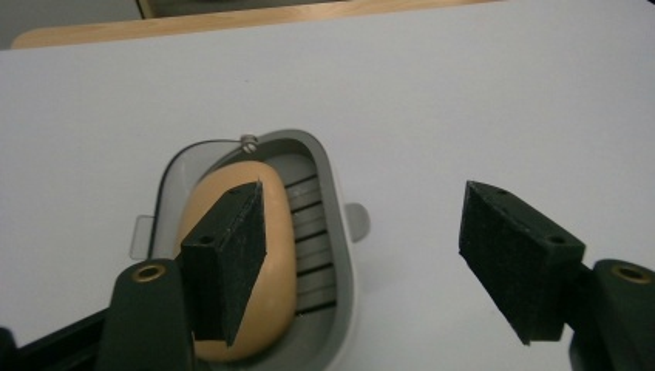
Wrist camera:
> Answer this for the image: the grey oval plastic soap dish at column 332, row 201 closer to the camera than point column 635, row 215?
Yes
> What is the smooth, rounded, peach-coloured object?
A bar of soap.
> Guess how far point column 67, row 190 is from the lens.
It's roughly 21.0 centimetres from the lens.
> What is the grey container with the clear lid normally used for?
It is used to hold a bar of soap and keep it tidy between uses.
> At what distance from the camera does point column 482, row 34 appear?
It's about 37.8 centimetres away.
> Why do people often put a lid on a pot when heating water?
A lid traps heat and steam, so the water boils faster.
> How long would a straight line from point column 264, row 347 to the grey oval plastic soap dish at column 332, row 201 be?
Straight line: 7.2 centimetres.
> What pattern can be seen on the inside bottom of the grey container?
Parallel dark slots.
